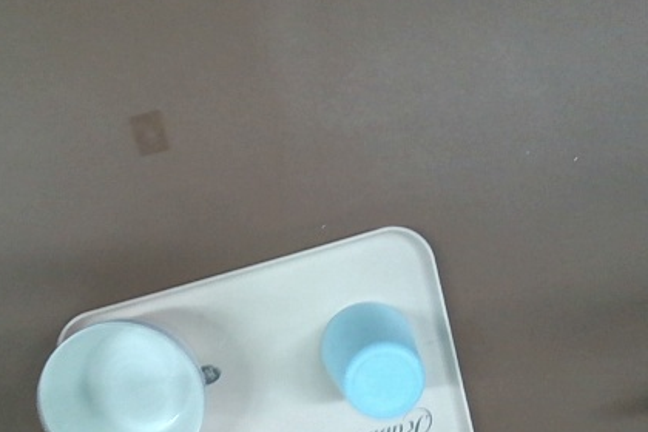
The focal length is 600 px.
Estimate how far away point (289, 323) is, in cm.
48.2
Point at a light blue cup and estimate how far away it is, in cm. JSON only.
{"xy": [372, 360], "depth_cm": 39.5}
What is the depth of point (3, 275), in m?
0.469
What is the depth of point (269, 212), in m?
0.464
